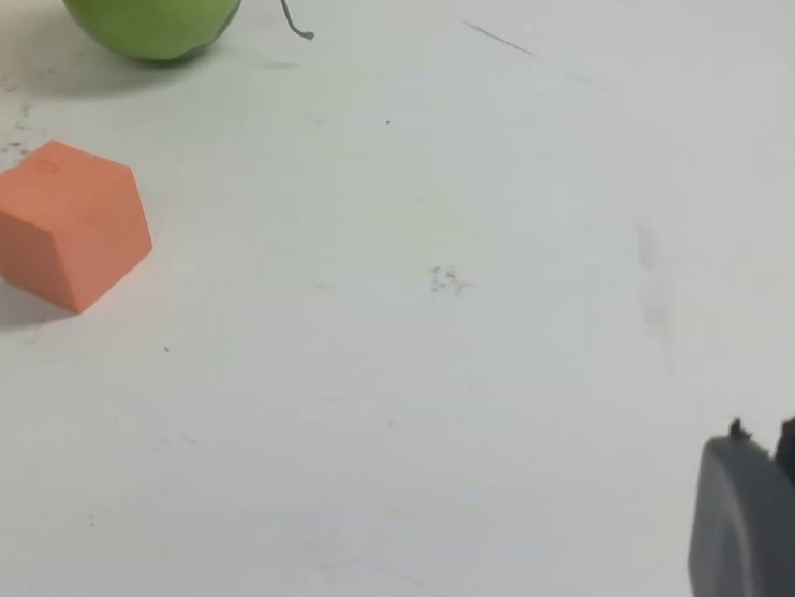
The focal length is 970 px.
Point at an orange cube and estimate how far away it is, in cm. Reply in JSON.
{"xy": [57, 208], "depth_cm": 29.6}
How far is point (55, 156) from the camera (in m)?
0.316
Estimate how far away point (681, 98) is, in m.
0.379
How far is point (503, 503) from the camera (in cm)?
25.3
